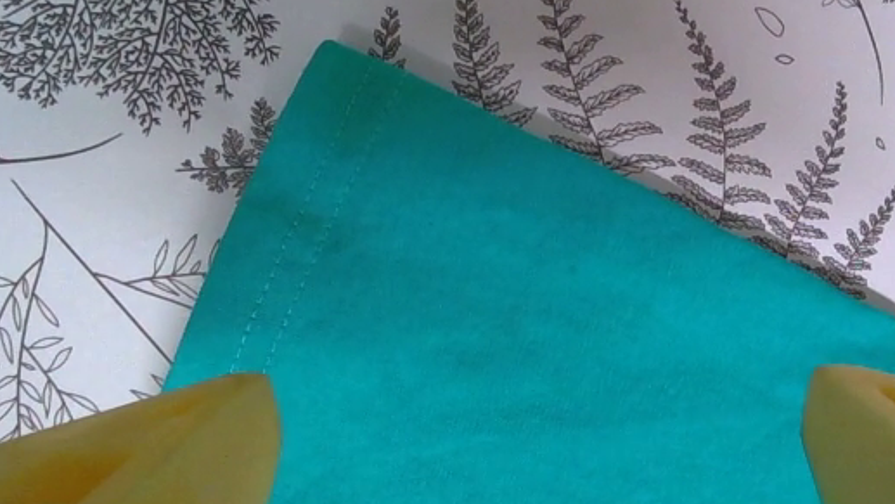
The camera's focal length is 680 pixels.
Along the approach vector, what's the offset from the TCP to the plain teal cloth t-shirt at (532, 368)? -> About 4.2 cm
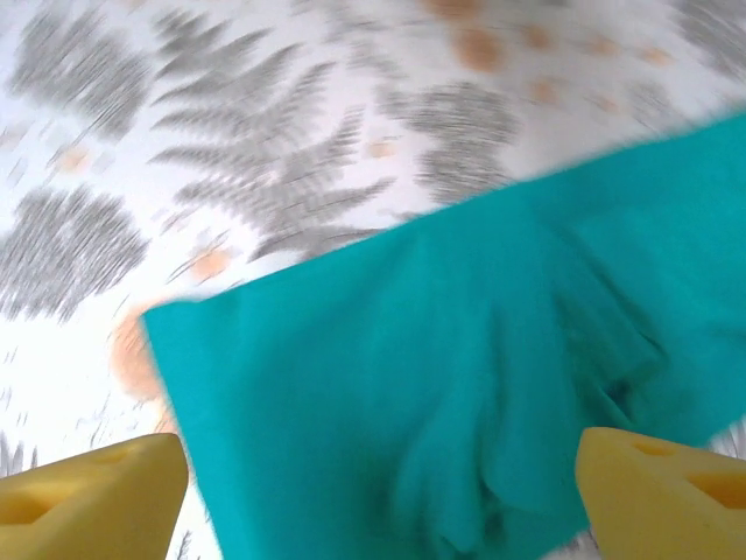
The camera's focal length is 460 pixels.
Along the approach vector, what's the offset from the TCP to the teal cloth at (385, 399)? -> About 8.3 cm
